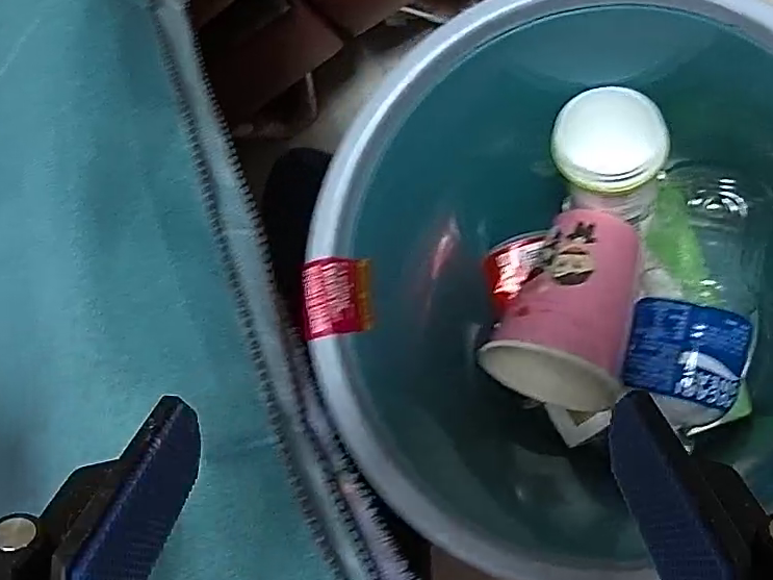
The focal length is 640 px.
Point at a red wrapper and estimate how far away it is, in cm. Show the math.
Position in the image: (335, 297)
Endpoints: (333, 257), (336, 336)
Apparent size = √((336 - 333)² + (336 - 257)²) = 79 px
Real size ≈ 3.1 cm
Distance from the camera = focal length × real size / apparent size = 640 × 3.1 / 79 = 25.1 cm
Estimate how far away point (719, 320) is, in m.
0.28
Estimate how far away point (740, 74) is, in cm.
23.2
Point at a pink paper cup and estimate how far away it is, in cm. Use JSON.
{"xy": [572, 307], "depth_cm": 28.3}
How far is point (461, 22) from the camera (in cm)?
24.9
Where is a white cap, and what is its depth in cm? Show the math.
Position in the image: (609, 141)
Endpoints: (610, 86), (610, 195)
Apparent size = 195 - 86 = 109 px
Real size ≈ 5.1 cm
Distance from the camera = focal length × real size / apparent size = 640 × 5.1 / 109 = 29.9 cm
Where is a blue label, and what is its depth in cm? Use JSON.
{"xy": [692, 349], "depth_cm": 27.4}
